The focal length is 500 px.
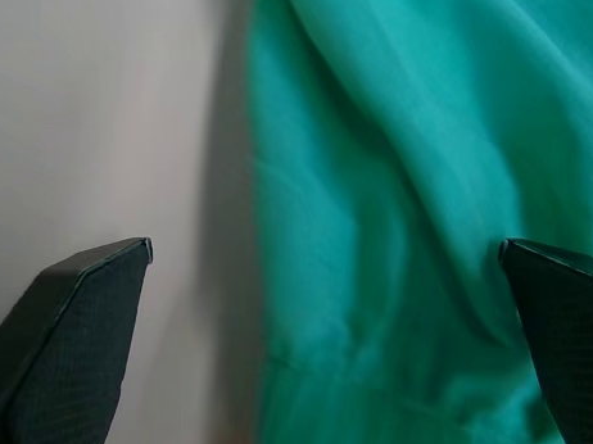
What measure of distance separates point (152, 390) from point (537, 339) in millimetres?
70

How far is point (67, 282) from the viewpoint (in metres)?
0.072

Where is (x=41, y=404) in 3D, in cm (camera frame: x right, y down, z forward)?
(-3.1, 2.2, 6.2)

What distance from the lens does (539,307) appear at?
0.084 metres

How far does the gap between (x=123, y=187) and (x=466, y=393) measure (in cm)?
7.9

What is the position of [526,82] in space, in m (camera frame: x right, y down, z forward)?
(0.048, -0.029, 0.102)

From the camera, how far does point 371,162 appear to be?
0.100 meters

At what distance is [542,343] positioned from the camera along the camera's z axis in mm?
83

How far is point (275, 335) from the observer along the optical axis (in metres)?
0.096

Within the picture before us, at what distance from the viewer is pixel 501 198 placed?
0.101m

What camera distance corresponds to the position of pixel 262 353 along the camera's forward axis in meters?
0.097

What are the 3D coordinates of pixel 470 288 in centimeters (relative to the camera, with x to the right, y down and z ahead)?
(3.3, 1.3, 9.6)

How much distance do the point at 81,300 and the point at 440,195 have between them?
6.5 centimetres

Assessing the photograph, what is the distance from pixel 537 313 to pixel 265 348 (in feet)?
0.161

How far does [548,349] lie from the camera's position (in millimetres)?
82

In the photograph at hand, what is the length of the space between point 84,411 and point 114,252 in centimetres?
2.6

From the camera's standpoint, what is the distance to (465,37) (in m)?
0.107

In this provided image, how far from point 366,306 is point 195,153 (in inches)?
1.87
